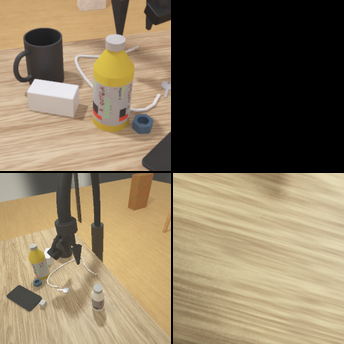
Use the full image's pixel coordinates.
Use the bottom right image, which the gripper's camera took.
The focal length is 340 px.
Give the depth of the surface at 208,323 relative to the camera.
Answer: roughly 19.3 cm
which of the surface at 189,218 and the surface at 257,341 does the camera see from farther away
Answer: the surface at 257,341
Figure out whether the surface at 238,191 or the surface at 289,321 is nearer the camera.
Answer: the surface at 238,191
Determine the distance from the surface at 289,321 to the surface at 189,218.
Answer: roughly 7.7 cm
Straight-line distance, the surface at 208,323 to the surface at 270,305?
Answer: roughly 3.7 cm
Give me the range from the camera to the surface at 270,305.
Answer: roughly 18.6 cm
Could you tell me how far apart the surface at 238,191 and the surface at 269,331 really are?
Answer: roughly 8.1 cm
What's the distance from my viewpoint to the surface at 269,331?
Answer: roughly 19.3 cm
